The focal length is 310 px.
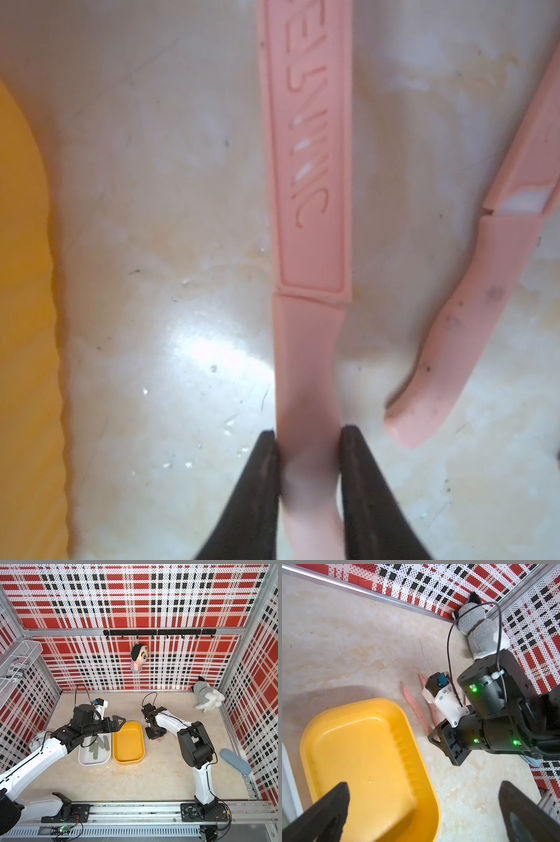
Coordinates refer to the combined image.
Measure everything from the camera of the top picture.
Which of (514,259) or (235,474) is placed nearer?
(514,259)

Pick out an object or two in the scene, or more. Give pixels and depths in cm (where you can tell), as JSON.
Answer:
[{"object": "yellow plastic box", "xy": [0, 291]}, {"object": "salmon-pink plastic fruit knife", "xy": [311, 192], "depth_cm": 8.1}]

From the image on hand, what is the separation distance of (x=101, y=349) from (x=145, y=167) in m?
0.062

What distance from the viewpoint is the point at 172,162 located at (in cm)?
9.6

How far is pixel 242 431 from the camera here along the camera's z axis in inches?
4.99

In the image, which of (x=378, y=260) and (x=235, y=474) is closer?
(x=378, y=260)

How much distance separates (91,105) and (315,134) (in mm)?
64

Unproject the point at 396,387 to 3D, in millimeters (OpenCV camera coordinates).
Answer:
(46, 39, 120)

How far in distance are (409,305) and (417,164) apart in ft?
0.147

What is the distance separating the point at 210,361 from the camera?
0.117 metres

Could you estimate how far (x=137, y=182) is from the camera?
9.8 cm

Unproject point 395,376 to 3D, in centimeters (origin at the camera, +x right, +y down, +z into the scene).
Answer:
(4.5, 3.5, 11.8)

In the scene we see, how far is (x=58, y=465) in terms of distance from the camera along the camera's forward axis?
124mm

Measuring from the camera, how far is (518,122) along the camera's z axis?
0.090 metres

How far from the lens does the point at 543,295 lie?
4.20 inches

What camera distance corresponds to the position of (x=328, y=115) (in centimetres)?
7.7

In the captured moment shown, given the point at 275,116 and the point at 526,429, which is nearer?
the point at 275,116

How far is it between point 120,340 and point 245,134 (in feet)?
0.258
